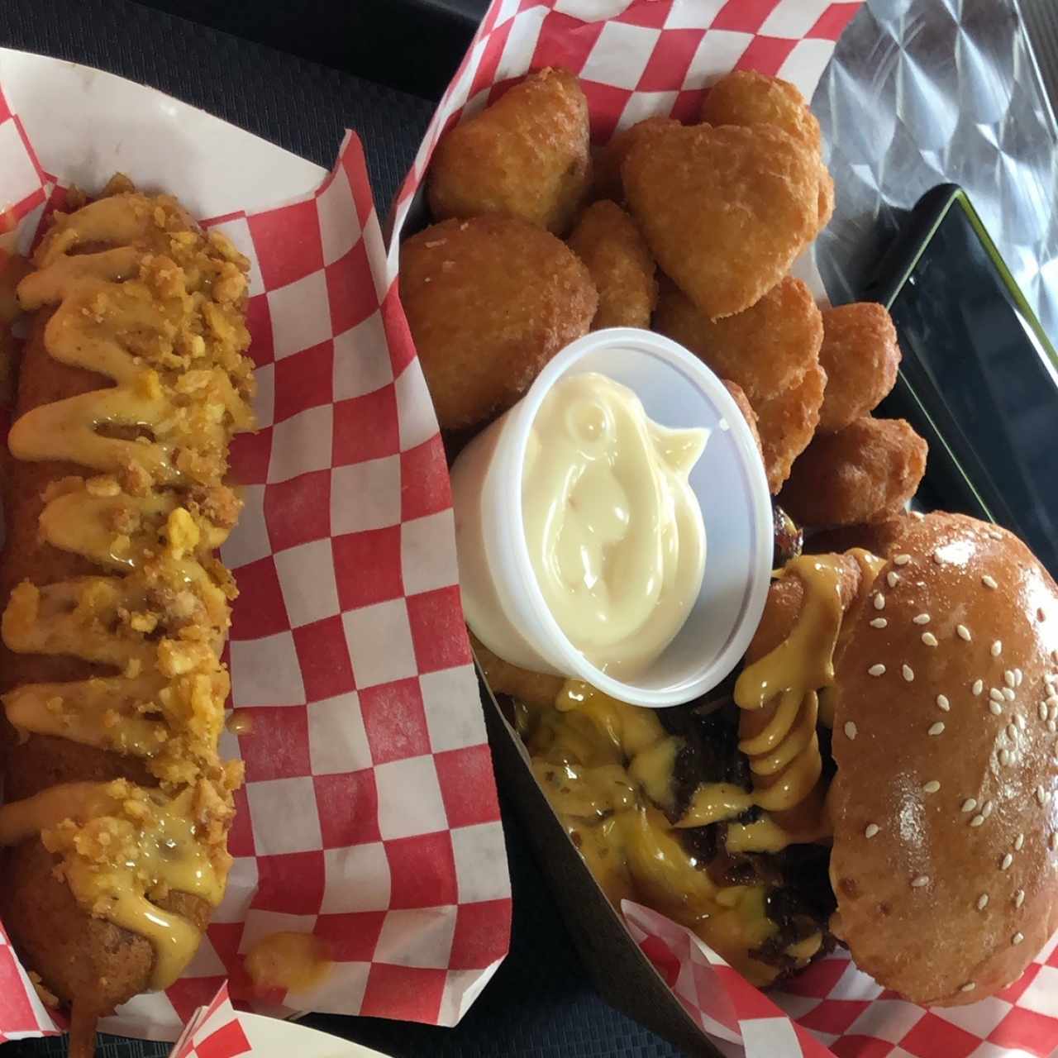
Estimate depth: the golden fried nugget located at (x=489, y=310). -> 29.1 centimeters.
How far is the white plastic sauce cup located at (x=715, y=492) away from the heart-shaped fried nugget located at (x=722, y=210)? -> 5.4 centimeters.
how far is it the golden fried nugget located at (x=489, y=310) to the white creamy dipping sauce located at (x=612, y=521) -> 4.4 centimeters.
How far does the camera sit from the white creamy dipping sauce located at (x=612, y=521)? -> 28.3 centimeters.
does the camera sit more than 60 centimeters from the heart-shaped fried nugget located at (x=722, y=210)
Return a boolean. -> False
I need to know which is nearer the camera, the surface at (x=596, y=634) or the surface at (x=297, y=25). -> The surface at (x=596, y=634).
how far the surface at (x=304, y=429) from the surface at (x=370, y=64) -> 10.0 centimeters.
Report the depth value at the surface at (x=304, y=429). -> 28.6 centimeters.
